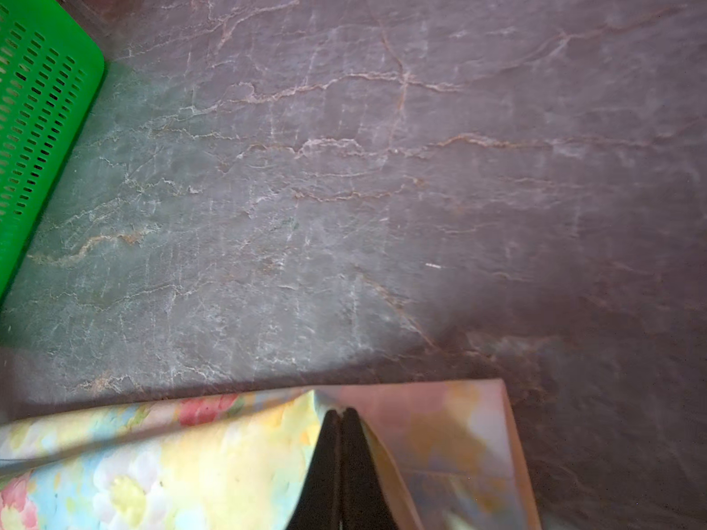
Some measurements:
In this picture, how far from the camera is the point at (587, 289), in centimeters?
The z-distance from the camera to the point at (587, 289) is 12 cm.
Does the point at (682, 177) appear closer to the camera than the point at (4, 235) in this picture? True or false?
True
Which one is more distant from the lens: the point at (341, 54) or the point at (35, 70)?
Checking the point at (341, 54) against the point at (35, 70), the farther from the camera turns out to be the point at (35, 70).
The point at (228, 452) is how far from the camera, in centimeters?
The range from the camera to the point at (228, 452) is 13 cm.
Along the viewing direction, how far away is the point at (149, 323), in centimeters?
In this image, the depth of the point at (149, 323) is roughly 20 cm.
